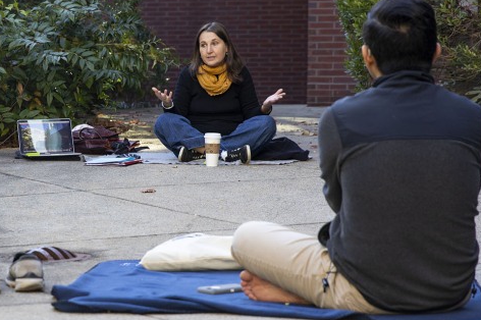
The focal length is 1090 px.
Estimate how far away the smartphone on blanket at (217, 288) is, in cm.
419.5
